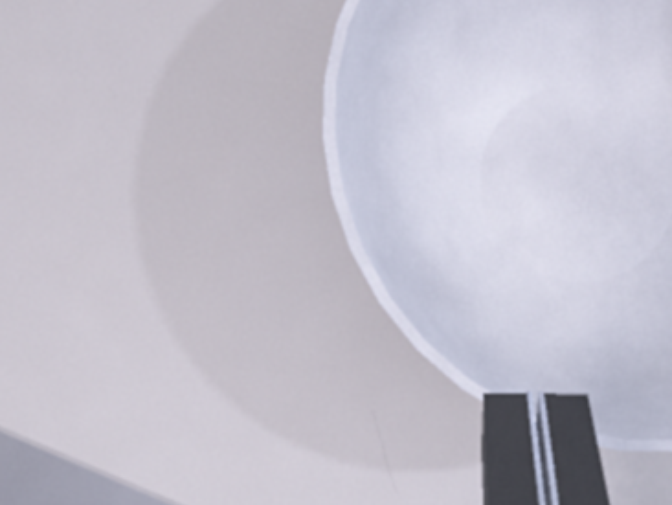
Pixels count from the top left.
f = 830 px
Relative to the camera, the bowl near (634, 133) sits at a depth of 28.6 centimeters.
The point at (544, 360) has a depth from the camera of 25.7 centimeters.
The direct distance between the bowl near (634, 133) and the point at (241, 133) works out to 13.7 centimeters.
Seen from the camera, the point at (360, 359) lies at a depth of 27.8 centimeters.
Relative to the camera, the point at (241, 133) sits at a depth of 29.0 centimeters.
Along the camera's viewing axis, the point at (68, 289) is 28.2 centimeters out.
